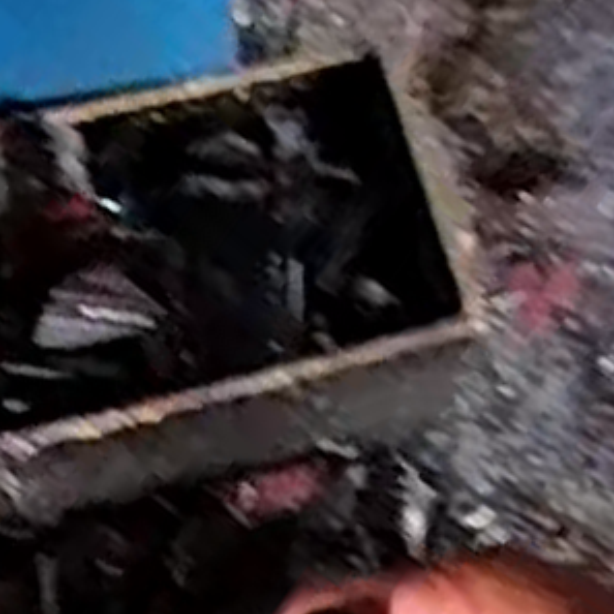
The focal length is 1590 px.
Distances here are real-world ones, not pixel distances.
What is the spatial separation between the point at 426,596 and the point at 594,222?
1.31 m

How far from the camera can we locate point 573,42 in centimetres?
172.0

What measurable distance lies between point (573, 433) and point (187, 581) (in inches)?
16.64

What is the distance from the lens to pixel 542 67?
1.70m

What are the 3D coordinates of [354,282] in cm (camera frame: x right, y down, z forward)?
(3.9, -2.0, 135.0)

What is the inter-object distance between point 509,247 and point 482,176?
8.3 cm

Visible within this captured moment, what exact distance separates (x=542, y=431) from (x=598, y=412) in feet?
0.19

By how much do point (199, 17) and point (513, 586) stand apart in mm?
1000

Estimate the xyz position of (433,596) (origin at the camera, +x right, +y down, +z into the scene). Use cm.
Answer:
(2.9, 6.7, 37.1)

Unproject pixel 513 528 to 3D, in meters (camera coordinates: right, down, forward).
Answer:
(0.195, 0.210, 1.529)

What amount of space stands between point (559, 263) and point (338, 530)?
0.37 m

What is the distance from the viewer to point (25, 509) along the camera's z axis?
1300 millimetres

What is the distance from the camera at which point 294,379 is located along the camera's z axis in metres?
1.28

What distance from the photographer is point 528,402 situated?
62.11 inches

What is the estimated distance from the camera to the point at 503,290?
1.62 meters

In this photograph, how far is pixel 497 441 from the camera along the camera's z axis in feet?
5.09

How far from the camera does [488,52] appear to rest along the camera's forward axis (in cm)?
169.0

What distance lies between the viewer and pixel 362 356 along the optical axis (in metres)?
1.30
